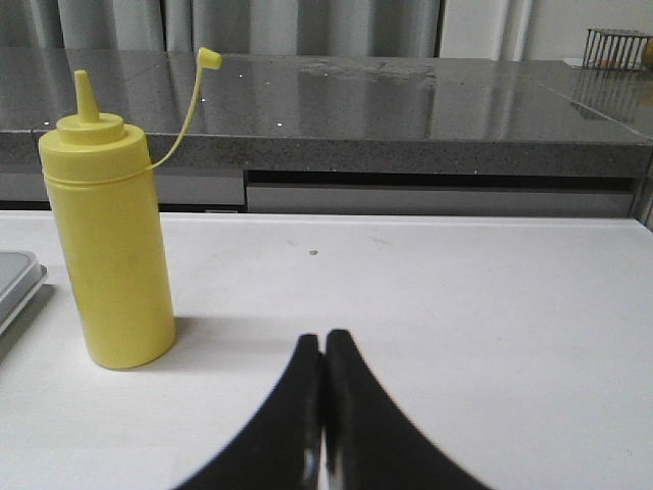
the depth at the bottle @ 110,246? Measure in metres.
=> 0.315 m
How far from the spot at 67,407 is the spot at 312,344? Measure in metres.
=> 0.291 m
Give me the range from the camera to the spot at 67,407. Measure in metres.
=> 0.328 m
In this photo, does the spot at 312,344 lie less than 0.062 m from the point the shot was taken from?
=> no
